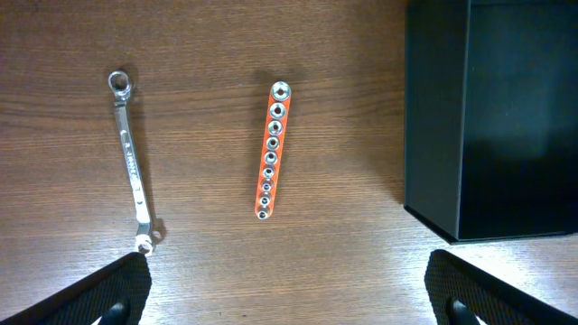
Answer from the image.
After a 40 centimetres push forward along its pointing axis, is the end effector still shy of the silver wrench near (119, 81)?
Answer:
nope
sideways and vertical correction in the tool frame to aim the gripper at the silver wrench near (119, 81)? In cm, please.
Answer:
left: 14.9 centimetres / up: 2.4 centimetres
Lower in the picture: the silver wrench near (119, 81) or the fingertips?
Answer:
the fingertips
